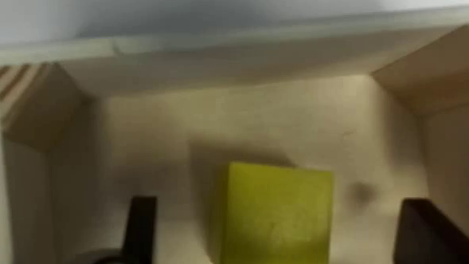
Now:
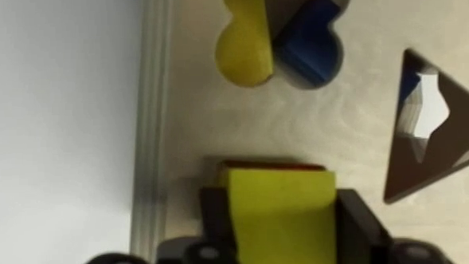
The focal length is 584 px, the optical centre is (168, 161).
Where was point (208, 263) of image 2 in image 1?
on the gripper
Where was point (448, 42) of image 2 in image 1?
out of view
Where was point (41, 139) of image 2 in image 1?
out of view
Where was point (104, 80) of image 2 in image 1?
out of view
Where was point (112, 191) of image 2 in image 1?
out of view
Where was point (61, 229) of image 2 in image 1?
out of view
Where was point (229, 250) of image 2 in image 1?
on the gripper
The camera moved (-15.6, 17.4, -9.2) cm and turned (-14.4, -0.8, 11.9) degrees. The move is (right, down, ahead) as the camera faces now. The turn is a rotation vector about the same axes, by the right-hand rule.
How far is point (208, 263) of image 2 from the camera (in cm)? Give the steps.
Same point in image 1: it moves with the camera, so can't triangulate
Estimated depth ~ 12.3 cm
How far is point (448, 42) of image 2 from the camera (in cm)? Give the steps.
Same point in image 1: out of view, so can't triangulate
Estimated depth ~ 17.4 cm
